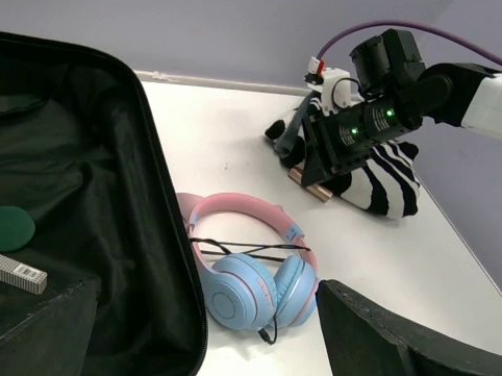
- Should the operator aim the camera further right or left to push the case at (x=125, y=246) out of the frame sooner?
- right
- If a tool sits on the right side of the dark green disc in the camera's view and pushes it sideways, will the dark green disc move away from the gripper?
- yes
